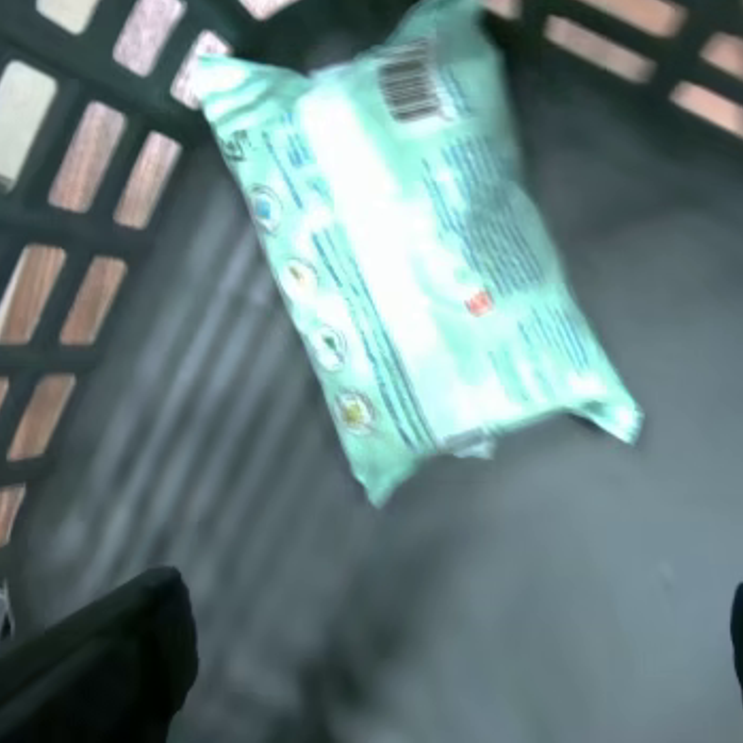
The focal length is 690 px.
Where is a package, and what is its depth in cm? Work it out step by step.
Position in the image: (369, 145)
Opposite edges: (346, 63), (491, 443)
Size in pixels = sqrt((491 - 346)^2 + (443 - 63)^2) = 407 px
Actual size: about 9.9 cm
Distance from the camera = focal length * actual size / size in pixels = 690 * 9.9 / 407 = 16.8 cm
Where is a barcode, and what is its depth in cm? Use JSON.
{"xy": [411, 96], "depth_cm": 16.4}
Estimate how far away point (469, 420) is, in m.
0.165
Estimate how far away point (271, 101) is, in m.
0.170
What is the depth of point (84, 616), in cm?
7.6
